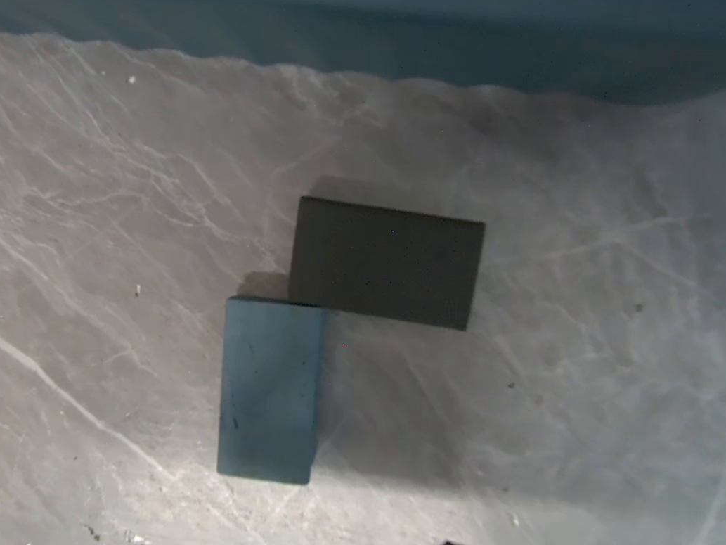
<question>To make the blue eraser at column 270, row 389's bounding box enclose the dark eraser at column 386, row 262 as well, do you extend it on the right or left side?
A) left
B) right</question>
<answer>B</answer>
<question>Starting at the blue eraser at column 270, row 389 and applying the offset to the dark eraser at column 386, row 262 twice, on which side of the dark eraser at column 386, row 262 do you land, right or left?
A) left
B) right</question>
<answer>B</answer>
